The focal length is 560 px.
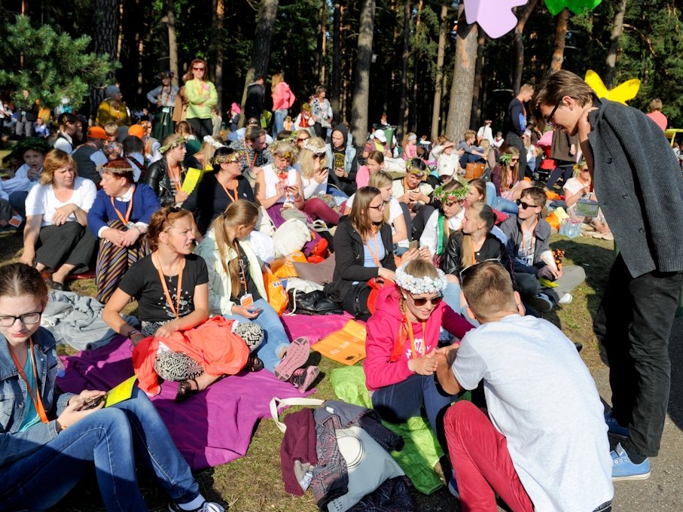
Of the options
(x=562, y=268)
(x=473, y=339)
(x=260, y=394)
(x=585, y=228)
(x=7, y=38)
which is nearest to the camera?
(x=473, y=339)

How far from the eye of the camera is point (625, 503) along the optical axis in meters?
3.04

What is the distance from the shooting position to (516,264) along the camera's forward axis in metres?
5.91

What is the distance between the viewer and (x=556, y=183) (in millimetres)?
14269

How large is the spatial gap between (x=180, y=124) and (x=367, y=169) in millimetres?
2966

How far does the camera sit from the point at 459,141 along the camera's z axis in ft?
41.2

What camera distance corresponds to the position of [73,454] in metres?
2.45

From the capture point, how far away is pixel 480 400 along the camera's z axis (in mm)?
3226

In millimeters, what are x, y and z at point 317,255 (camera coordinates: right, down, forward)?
(-285, -5, 6648)

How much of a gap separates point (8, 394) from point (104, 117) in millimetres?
9170

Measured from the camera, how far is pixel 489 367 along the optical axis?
243cm

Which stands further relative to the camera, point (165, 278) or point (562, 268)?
point (562, 268)

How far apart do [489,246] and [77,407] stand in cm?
367

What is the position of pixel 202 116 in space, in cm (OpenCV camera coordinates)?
(-248, -251, 1007)

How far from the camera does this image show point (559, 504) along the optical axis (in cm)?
226

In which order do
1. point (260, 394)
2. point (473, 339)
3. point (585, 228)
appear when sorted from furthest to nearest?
point (585, 228) > point (260, 394) > point (473, 339)

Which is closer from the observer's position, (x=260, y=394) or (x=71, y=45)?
(x=260, y=394)

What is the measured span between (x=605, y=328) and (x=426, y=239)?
2818 mm

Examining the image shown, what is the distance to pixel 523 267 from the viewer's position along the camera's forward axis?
5894mm

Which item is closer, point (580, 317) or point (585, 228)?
point (580, 317)

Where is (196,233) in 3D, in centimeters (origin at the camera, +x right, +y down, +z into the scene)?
(-110, -17, 428)

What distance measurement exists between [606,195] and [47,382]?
2956 mm

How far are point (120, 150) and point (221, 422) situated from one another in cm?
495
